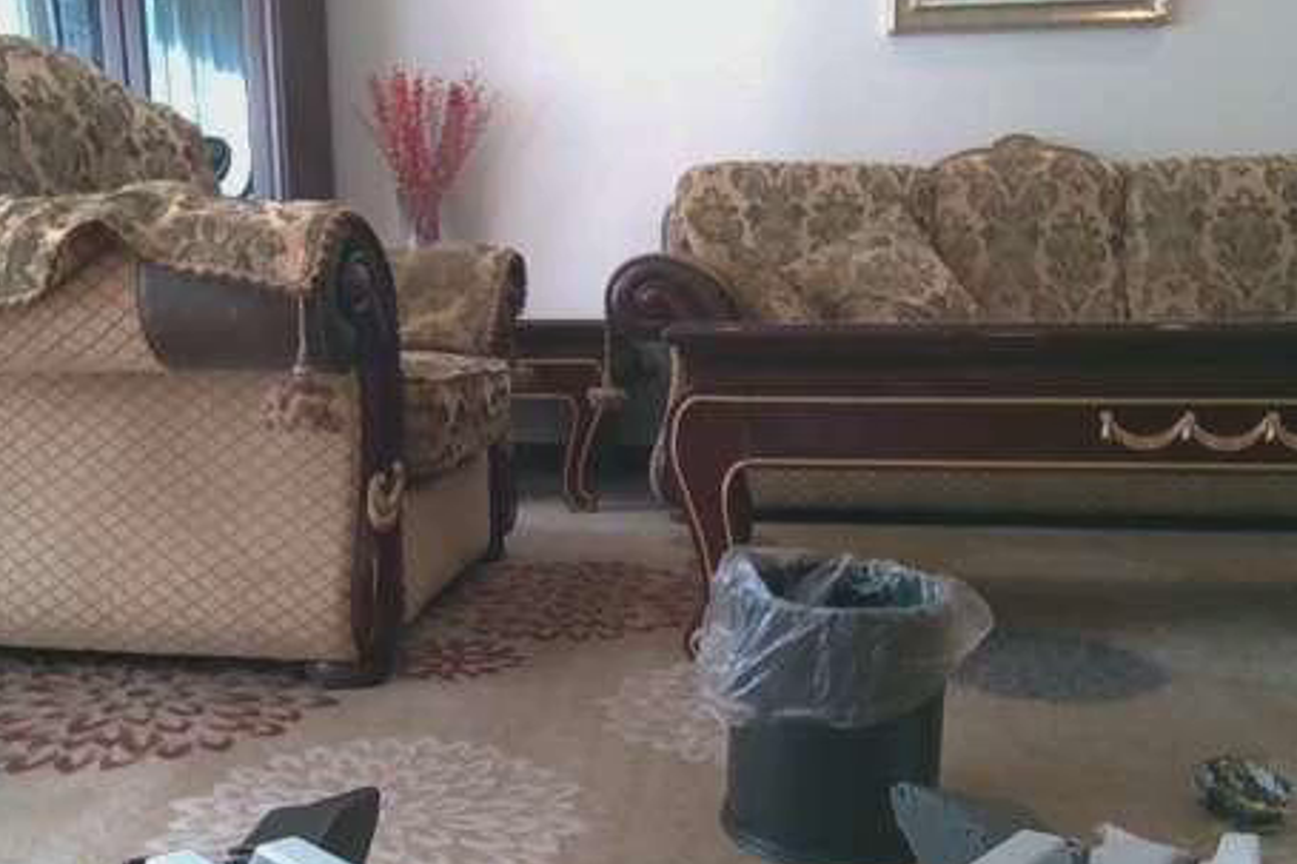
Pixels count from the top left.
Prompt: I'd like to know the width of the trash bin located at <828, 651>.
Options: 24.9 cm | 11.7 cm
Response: 24.9 cm

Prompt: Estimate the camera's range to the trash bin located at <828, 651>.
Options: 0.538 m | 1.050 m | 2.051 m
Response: 1.050 m

